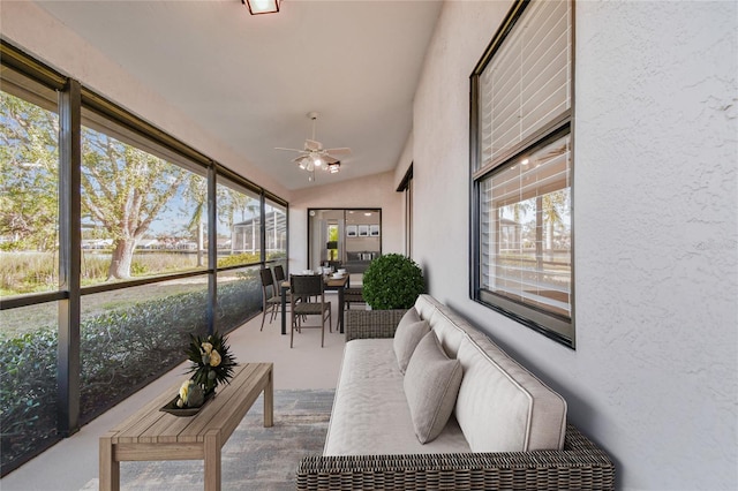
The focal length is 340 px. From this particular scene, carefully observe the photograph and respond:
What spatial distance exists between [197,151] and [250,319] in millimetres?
2902

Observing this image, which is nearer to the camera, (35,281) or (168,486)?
(168,486)

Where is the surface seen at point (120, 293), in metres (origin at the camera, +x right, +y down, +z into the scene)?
(-2.07, 0.40, 2.86)

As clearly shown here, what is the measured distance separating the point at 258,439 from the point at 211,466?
729 millimetres

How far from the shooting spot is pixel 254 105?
3.75 metres

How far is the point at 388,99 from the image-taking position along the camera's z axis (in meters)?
4.37

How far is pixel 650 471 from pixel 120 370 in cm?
339

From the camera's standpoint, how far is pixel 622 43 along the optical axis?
36.7 inches

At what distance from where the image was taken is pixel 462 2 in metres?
2.37

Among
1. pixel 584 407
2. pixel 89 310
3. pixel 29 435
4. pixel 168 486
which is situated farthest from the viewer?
pixel 89 310

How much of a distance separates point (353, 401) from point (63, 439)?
6.61ft

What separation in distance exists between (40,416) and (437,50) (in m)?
4.02

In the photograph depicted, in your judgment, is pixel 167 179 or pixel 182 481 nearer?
pixel 182 481

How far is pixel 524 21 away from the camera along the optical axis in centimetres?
160

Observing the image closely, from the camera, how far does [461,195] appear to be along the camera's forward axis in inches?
98.8

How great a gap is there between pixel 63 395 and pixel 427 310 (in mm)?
2515

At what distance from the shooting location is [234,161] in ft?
16.5

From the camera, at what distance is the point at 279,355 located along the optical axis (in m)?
3.85

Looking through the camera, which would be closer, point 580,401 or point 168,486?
point 580,401

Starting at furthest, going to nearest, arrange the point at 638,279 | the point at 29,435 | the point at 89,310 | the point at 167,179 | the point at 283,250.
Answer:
the point at 283,250
the point at 167,179
the point at 89,310
the point at 29,435
the point at 638,279

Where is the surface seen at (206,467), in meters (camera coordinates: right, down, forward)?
(-0.68, 0.93, 1.44)

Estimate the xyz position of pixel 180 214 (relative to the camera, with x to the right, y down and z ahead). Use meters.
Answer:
(-2.09, -0.34, 3.81)

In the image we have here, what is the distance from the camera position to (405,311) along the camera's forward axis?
308cm
